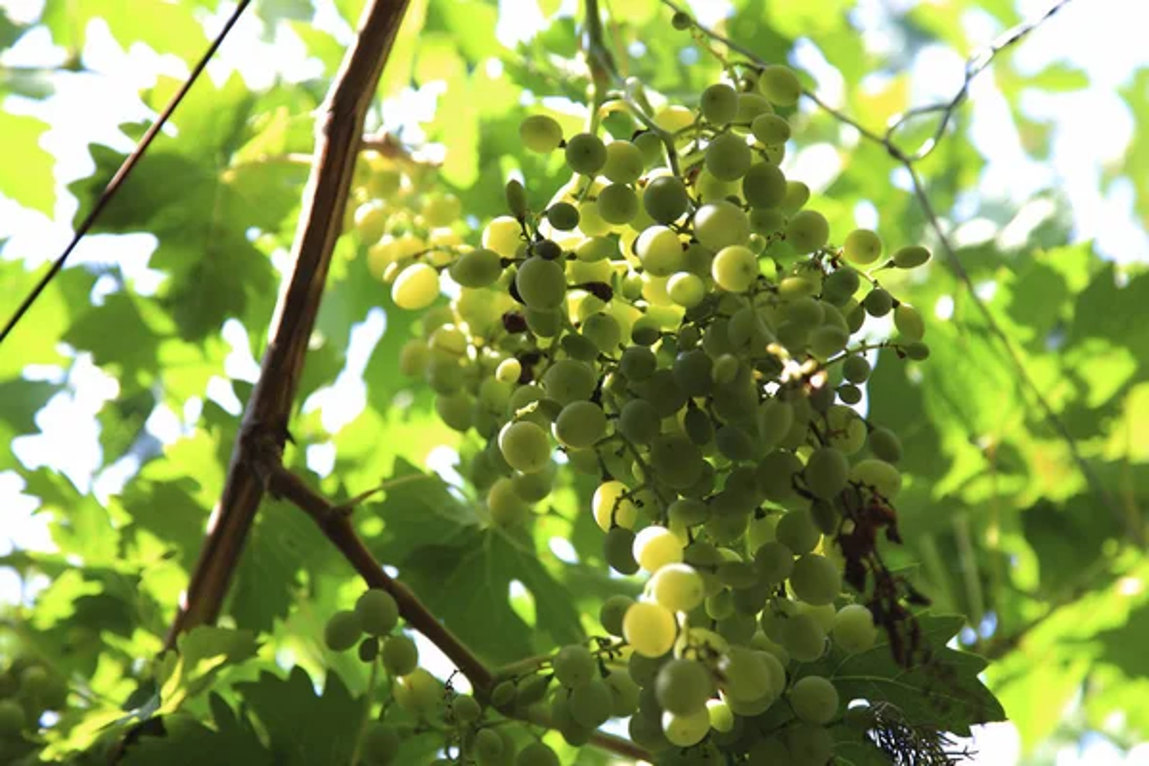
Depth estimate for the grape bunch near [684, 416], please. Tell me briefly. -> Approximately 0.541 meters.
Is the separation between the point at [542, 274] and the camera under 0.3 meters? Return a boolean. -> False
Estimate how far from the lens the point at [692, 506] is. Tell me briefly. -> Looks like 0.524 meters.
